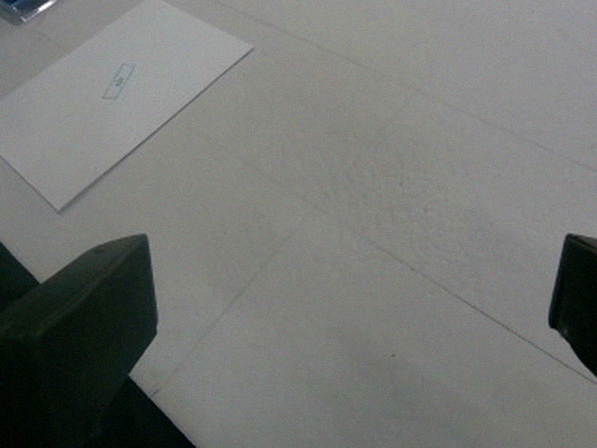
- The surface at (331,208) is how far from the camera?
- Around 194 mm.
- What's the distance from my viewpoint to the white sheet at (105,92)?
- Around 253 mm.
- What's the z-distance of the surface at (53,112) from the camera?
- Around 250 mm.
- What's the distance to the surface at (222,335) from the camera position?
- Around 172 mm.
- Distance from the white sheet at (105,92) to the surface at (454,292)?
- Around 230 mm.
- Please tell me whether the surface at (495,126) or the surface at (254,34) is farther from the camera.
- The surface at (254,34).
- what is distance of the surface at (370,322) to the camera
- Around 167 mm.
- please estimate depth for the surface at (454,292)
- Around 168 mm.
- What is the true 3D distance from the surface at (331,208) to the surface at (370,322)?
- Around 57 mm.
